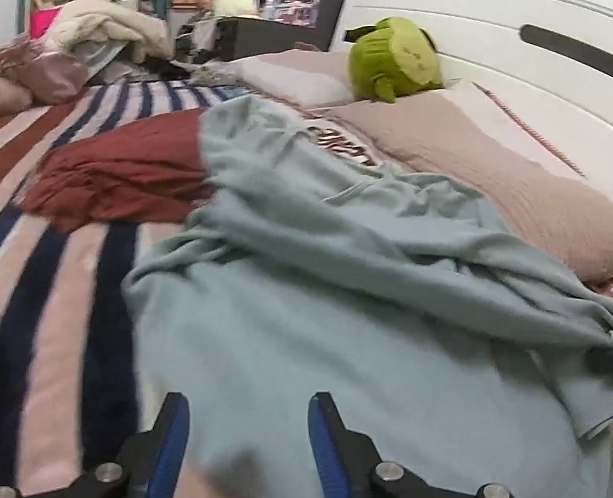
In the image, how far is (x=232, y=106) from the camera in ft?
1.26

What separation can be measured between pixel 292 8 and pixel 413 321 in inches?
75.96

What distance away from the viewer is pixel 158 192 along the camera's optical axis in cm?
33.4

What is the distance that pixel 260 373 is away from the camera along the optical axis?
19.4 cm

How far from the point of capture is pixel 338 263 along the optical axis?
26.2cm

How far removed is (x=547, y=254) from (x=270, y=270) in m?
0.30

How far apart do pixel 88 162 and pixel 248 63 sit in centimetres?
101.4

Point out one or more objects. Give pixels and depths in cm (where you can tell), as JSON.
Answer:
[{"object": "light blue garment", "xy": [341, 310], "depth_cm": 25.3}, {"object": "dark red garment", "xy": [125, 178], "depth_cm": 32.6}, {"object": "green plush toy", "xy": [395, 58], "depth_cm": 76.2}, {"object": "white headboard", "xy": [552, 22]}, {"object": "pink pillow", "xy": [509, 178], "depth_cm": 44.1}]

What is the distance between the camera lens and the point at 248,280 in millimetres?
258

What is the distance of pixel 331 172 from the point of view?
17.73 inches

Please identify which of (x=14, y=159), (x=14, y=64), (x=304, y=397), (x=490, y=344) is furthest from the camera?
(x=14, y=64)

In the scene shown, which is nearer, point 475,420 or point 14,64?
point 475,420

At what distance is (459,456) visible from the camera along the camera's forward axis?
17.4 centimetres

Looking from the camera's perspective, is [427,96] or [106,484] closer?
[106,484]

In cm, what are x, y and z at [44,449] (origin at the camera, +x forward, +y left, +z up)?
(12.5, 12.6, -9.4)

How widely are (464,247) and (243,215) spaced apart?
0.22 m

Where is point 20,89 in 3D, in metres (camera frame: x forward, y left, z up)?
(0.686, 0.713, 0.464)

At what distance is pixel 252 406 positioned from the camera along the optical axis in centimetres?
17.4
